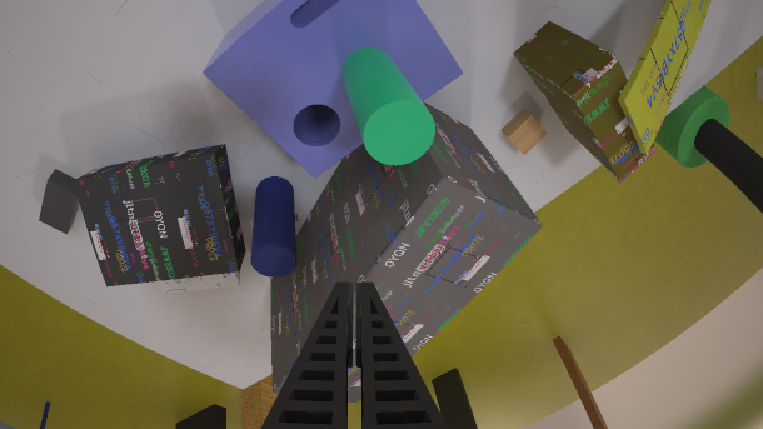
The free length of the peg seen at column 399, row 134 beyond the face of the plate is 6.5 cm.
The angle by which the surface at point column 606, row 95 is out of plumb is 90 degrees.
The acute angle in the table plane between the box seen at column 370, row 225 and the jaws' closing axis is 61 degrees.
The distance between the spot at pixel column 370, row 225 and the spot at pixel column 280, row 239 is 6.1 cm.
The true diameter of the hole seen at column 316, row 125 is 2.4 cm.
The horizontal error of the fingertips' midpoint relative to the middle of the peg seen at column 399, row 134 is 3.4 cm.
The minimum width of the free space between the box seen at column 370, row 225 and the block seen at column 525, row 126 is 2.8 cm.
